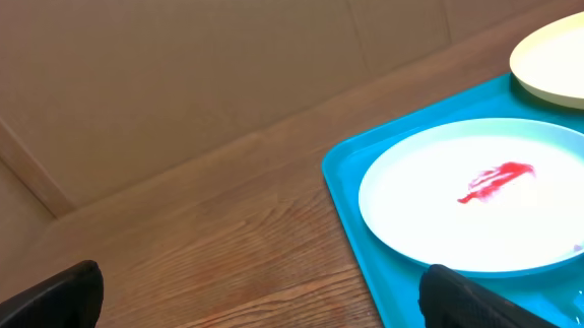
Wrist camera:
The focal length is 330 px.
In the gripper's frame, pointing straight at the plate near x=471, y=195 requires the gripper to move down.
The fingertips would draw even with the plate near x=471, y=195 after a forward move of 6.8 in.
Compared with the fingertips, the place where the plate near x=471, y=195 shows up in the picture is higher.
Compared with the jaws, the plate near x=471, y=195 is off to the right.
